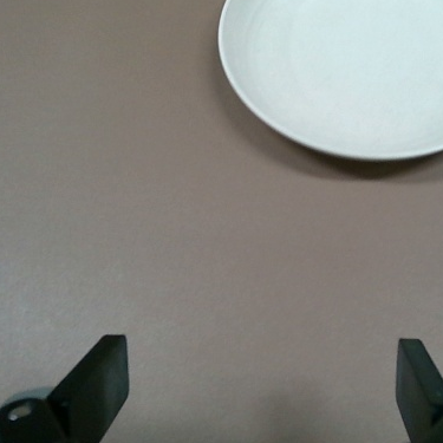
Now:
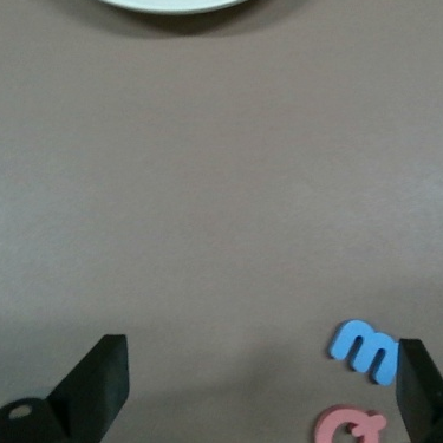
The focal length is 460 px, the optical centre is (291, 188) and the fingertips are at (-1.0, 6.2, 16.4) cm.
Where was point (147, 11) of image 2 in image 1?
[330, 153]
